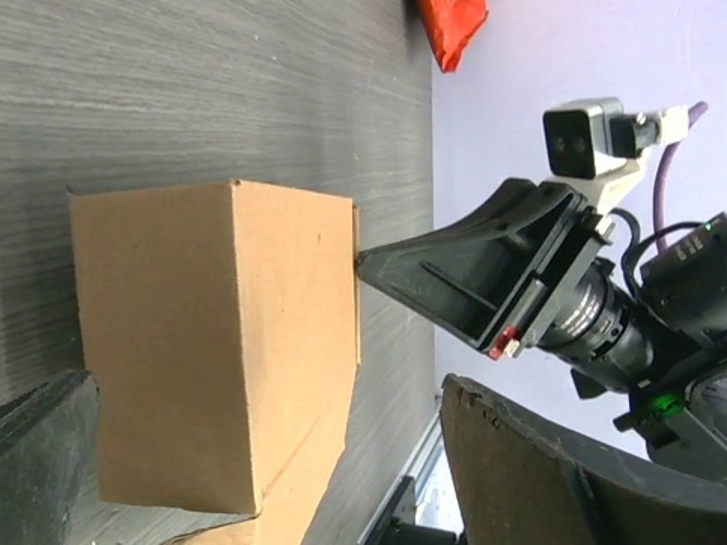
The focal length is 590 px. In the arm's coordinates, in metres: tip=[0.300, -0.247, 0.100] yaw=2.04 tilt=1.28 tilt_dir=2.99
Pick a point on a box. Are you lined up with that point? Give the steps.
Box: pixel (217, 288)
Spot straight below the gripper: (175, 380)
Offset right in the image ≈ 0.001 m
Offset up in the image ≈ 0.025 m
Image right, in the arm's axes = (cos(yaw), sin(yaw)) = (cos(2.04), sin(2.04)) = (-0.452, 0.892)
Image up, in the arm's axes = (-sin(yaw), cos(yaw)) = (-0.892, -0.452)
Move = offset right × image right + offset up × image up = 0.001 × (-0.452, 0.892) + 0.025 × (-0.892, -0.452) = (-0.023, -0.010) m
Goal = tip + move = (0.300, -0.247) + (-0.023, -0.010) = (0.277, -0.257) m
Length of the move = √((-0.023)² + (-0.010)²) = 0.025 m
Lined up (within 0.02 m)? 0.025 ≥ 0.02, so no
